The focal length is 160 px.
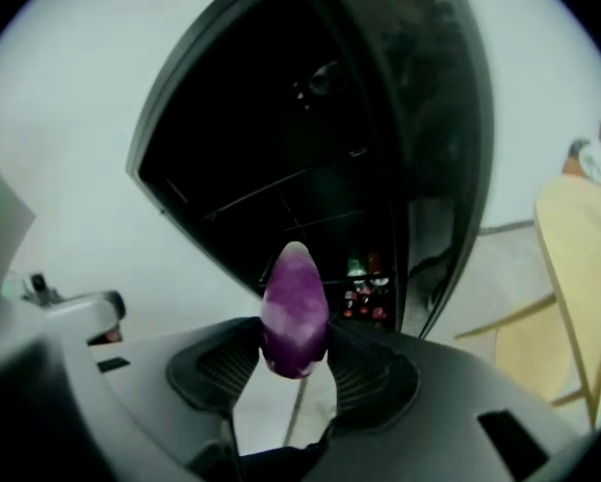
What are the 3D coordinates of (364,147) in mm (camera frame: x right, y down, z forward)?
(64, -93, 137)

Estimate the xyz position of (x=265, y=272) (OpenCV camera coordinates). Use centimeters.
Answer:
(-9.2, 8.3, 40.4)

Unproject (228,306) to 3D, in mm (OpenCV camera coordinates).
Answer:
(-204, 186, 399)

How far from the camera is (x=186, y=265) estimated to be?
325 millimetres

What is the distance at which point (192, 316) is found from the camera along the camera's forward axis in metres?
0.309

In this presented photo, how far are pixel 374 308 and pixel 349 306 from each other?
101 mm

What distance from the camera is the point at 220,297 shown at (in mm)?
386

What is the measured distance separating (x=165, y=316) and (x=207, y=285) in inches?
5.01

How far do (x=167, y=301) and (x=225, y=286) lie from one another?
0.518 feet

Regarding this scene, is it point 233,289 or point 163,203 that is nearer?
point 163,203

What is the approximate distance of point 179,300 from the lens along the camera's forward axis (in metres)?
0.291

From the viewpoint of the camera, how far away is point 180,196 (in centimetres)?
24.2

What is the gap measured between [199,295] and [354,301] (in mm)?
548

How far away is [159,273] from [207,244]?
0.135 metres

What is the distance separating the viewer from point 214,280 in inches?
15.04

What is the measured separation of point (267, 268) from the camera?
1.341ft

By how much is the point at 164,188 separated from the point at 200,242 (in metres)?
0.122

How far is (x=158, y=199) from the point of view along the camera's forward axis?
8.54 inches

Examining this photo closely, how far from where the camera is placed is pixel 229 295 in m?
0.410
